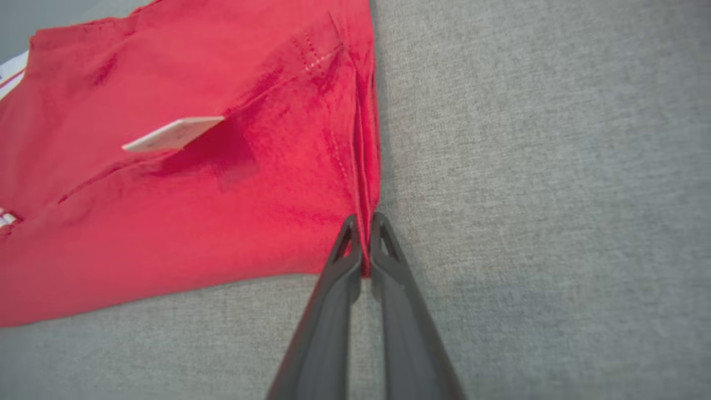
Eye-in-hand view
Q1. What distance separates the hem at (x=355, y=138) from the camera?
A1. About 12.5 centimetres from the camera.

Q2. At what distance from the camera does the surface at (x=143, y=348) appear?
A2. It's about 14.5 centimetres away.

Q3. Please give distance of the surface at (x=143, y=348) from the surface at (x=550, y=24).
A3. About 26.1 centimetres.

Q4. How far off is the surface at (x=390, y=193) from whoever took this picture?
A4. 12.2 centimetres.

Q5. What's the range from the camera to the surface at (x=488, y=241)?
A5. 10.7 centimetres from the camera.

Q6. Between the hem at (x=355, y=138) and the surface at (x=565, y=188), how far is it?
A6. 8.7 centimetres

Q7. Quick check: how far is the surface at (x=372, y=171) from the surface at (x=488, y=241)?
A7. Roughly 5.5 centimetres.

